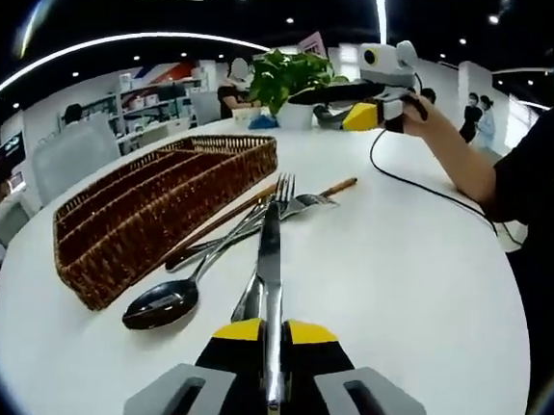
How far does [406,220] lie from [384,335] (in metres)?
0.147

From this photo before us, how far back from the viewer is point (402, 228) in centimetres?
18.9

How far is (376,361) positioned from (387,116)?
0.231 m

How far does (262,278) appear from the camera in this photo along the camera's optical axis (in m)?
0.126

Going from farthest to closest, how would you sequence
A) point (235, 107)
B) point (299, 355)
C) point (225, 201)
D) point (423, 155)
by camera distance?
point (235, 107) → point (423, 155) → point (225, 201) → point (299, 355)

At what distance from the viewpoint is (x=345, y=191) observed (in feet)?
0.867

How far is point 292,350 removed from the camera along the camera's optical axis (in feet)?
0.226

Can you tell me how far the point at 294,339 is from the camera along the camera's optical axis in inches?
3.02

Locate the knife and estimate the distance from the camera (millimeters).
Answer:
(270, 270), 132 millimeters

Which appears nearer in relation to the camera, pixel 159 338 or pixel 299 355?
pixel 299 355

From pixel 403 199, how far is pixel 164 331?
0.303m

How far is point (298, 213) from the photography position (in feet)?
0.722

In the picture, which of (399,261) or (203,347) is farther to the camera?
(399,261)

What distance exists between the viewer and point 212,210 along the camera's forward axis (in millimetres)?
225

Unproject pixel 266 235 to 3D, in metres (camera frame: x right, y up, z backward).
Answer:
(-0.008, -0.022, -0.161)

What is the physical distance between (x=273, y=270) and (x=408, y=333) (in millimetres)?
105

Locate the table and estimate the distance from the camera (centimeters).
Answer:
[409,270], 14.0 centimeters

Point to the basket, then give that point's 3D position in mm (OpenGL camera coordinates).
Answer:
[149, 212], at (-112, -2, -154)

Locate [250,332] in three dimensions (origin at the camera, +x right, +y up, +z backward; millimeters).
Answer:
(-12, -58, -81)

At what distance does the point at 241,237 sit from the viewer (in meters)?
0.189
